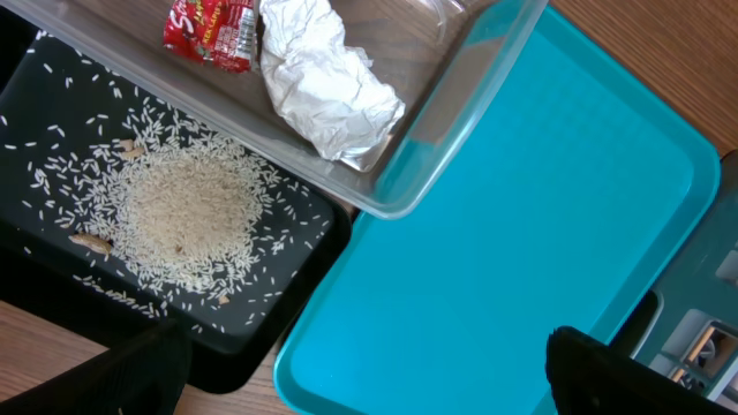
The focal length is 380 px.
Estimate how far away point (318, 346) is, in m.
0.347
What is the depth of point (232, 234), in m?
0.308
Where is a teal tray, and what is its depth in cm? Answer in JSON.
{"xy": [532, 249], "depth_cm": 36.4}
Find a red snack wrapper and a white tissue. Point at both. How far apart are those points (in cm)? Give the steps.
Red snack wrapper: at (211, 24), depth ≈ 25.6 cm
White tissue: at (339, 107), depth ≈ 25.6 cm
Gap in the image plane ≈ 10.6 cm
Depth gap = 25.6 − 25.6 = 0.0 cm
Distance = √(gap in the image plane² + depth gap²) = √(10.6² + 0.0²) = 10.6 cm
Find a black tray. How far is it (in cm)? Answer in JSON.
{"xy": [44, 102], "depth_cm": 26.3}
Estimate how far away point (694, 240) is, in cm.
37.5
